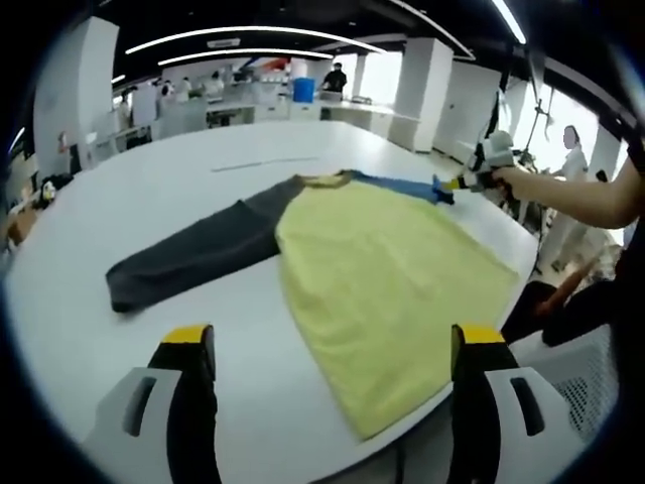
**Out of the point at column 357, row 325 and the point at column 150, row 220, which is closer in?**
The point at column 357, row 325.

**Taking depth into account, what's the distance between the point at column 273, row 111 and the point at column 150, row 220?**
2.208 m.

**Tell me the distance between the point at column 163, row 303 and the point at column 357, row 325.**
0.214 m.

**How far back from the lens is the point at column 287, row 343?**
0.177 m.

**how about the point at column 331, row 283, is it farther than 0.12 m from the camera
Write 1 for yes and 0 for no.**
1

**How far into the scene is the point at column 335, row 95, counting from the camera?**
3.166 m.

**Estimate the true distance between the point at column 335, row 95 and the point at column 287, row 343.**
3.945 m.

